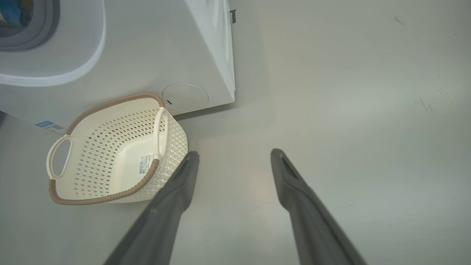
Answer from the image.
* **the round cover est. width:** 109 millimeters.
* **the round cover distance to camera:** 455 millimeters.
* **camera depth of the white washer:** 340 millimeters.
